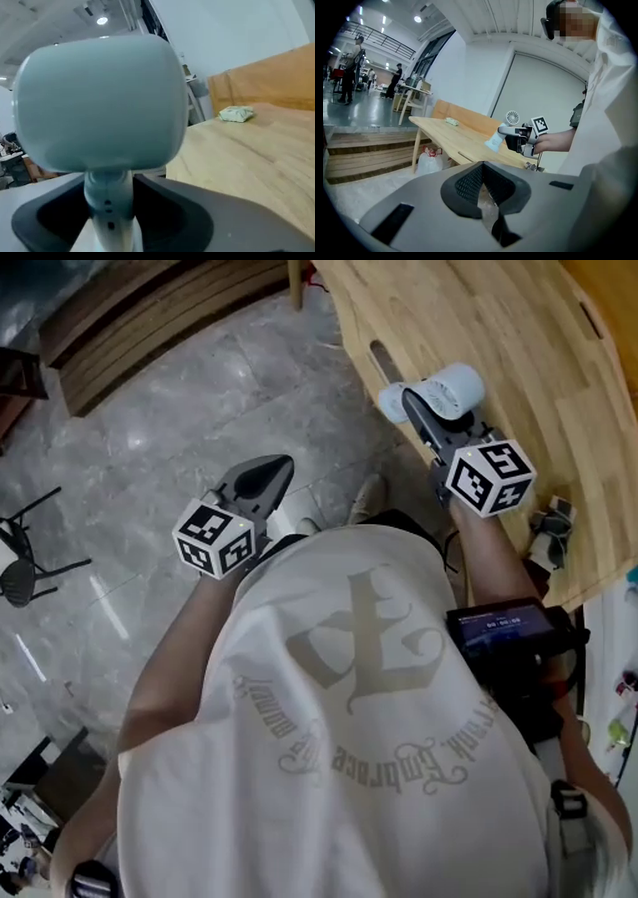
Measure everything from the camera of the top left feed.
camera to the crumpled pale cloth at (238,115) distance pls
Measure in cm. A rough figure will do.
Estimated at 69 centimeters.
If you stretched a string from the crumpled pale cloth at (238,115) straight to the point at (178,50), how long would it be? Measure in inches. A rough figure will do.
That's roughly 82 inches.
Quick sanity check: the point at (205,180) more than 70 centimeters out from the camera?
no
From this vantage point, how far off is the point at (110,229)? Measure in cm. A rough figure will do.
It's roughly 8 centimeters from the lens.
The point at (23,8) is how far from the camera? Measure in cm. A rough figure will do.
82 centimeters.
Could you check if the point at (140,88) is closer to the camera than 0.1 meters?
yes
